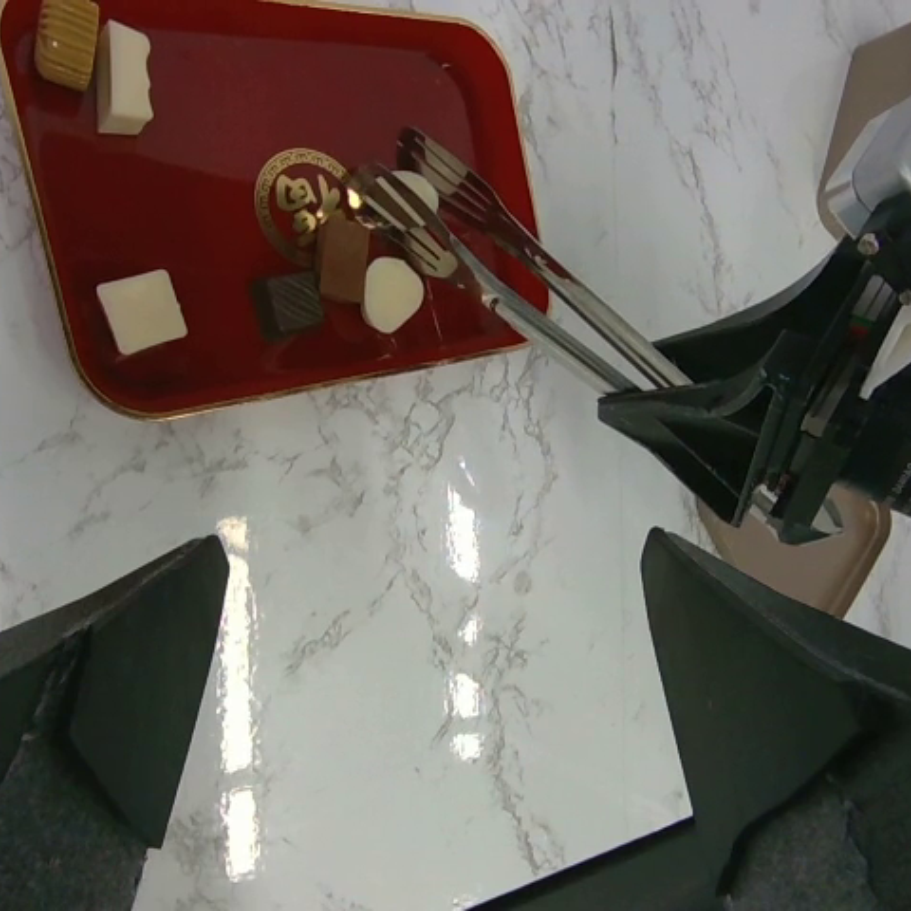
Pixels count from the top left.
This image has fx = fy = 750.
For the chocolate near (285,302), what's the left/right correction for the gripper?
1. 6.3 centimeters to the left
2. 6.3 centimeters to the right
1. 6.3 centimeters to the left
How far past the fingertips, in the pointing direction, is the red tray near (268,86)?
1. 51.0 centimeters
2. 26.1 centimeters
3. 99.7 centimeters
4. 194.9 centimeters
2. 26.1 centimeters
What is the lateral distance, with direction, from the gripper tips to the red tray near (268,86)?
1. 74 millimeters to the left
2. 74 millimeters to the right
1. 74 millimeters to the left
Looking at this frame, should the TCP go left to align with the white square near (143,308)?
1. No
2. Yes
2. Yes
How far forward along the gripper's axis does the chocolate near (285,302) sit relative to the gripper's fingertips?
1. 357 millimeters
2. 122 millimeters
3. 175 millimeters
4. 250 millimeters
3. 175 millimeters
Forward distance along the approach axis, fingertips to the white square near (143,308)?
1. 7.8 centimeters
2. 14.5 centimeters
2. 14.5 centimeters
